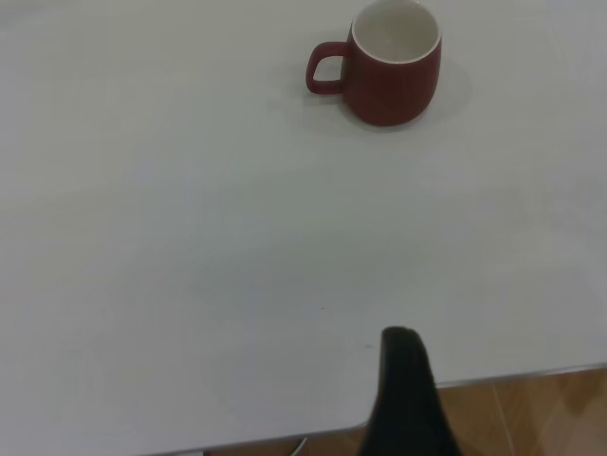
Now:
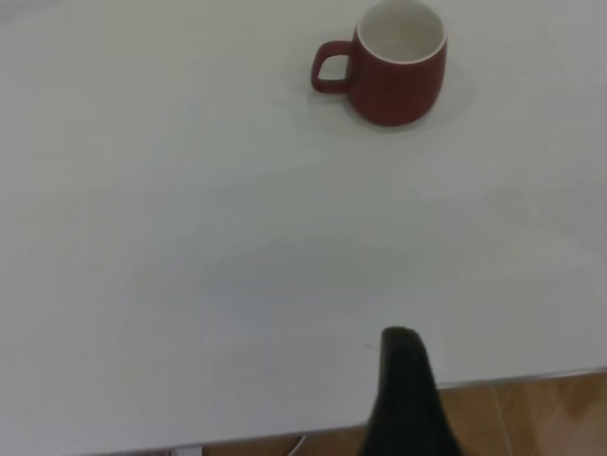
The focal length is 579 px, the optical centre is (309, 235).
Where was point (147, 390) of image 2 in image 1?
[146, 395]
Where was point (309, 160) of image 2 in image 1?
[305, 161]
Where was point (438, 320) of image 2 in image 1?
[437, 320]
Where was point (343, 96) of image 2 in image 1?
[339, 97]
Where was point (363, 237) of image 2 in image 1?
[361, 238]
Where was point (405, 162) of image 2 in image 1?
[401, 162]
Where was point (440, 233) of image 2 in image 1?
[438, 232]
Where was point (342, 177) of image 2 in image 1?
[339, 177]
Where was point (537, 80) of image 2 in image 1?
[532, 77]
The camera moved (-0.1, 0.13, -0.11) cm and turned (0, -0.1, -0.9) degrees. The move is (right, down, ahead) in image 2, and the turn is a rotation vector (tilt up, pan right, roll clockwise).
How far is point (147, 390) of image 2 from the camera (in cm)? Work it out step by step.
Match in image 1: (146, 395)
Lens distortion: small
With the camera's turn undone = (146, 395) rotated by (0, 0.1, 0.9) degrees = (145, 392)
Shift in x = 145 - 147 = -2 px, too small to triangulate
Depth by eye ≈ 43.6 cm
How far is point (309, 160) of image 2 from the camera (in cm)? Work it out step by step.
Match in image 1: (305, 161)
Lens distortion: small
With the camera's turn undone = (305, 161) rotated by (0, 0.1, 0.9) degrees = (307, 161)
Shift in x = 307 - 309 = -2 px, too small to triangulate
Depth by eye ≈ 53.2 cm
